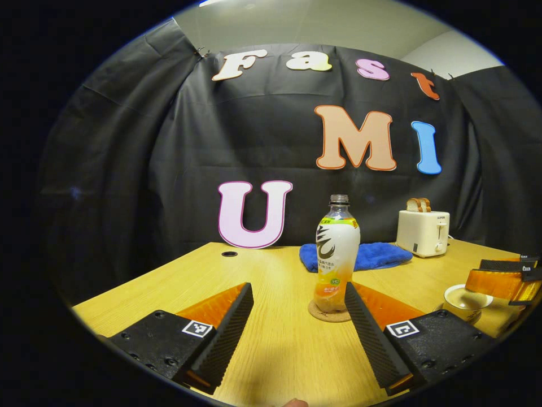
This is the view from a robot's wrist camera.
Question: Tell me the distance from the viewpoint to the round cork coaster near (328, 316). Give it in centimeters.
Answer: Estimated at 21.9 cm.

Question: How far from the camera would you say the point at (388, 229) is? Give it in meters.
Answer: Around 0.627 m.

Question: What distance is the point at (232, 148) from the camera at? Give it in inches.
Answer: Approximately 28.2 in.

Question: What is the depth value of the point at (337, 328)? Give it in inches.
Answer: Estimated at 7.4 in.

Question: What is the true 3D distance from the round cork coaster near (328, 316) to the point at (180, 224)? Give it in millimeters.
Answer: Around 678 mm.

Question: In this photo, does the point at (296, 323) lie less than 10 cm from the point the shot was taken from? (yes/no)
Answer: no

